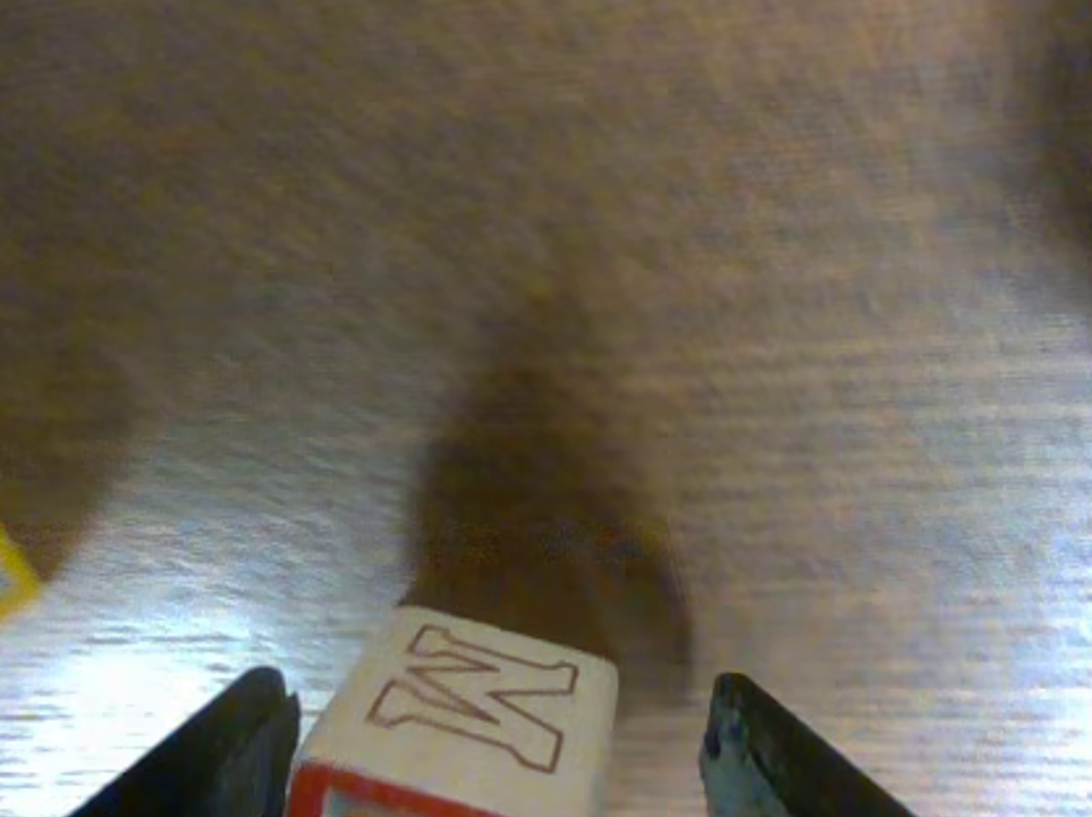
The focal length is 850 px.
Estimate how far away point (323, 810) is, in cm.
7.9
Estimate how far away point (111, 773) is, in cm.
13.2
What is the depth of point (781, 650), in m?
0.102
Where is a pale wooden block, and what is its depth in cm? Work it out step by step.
Position in the image: (456, 750)
Opposite edges: (311, 736), (604, 775)
Size in the image = √((604 − 311)² + (775 − 736)²) = 296 px
True size ≈ 2.9 cm
Depth = focal length × true size ÷ size in the image = 850 × 2.9 ÷ 296 = 8.3 cm
